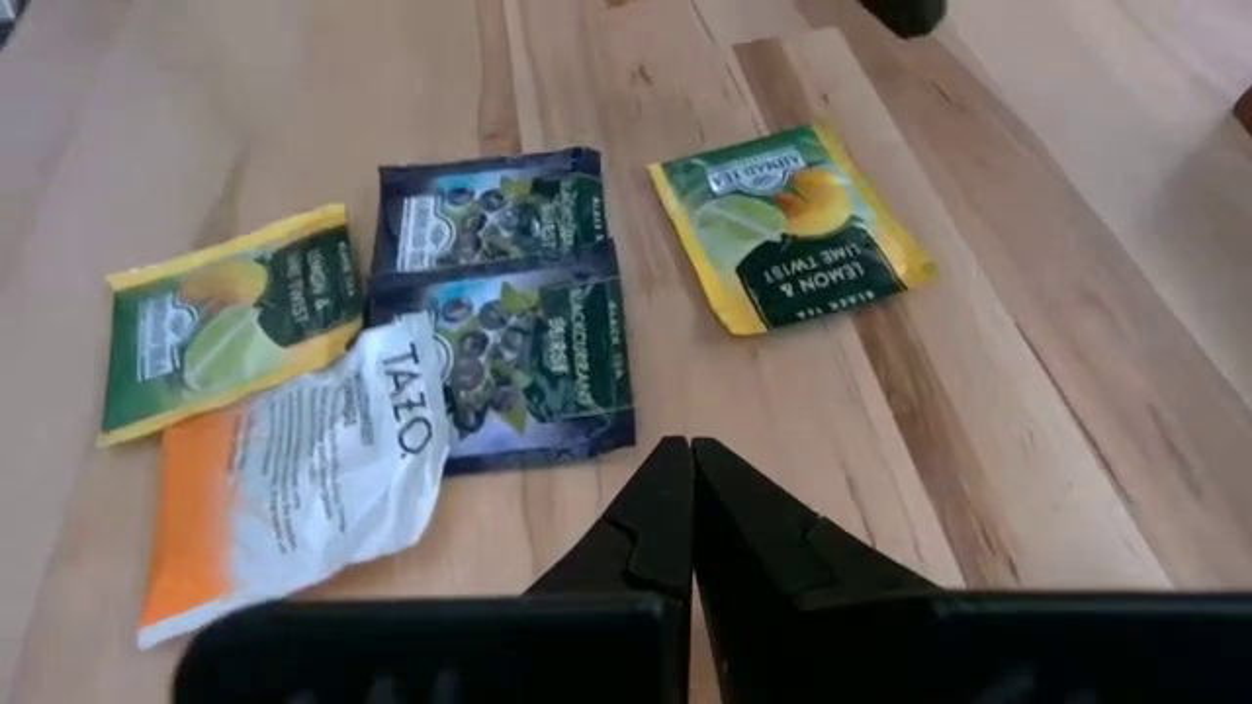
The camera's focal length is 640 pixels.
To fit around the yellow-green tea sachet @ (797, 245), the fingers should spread 64 millimeters.
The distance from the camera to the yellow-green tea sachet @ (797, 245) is 192 millimeters.
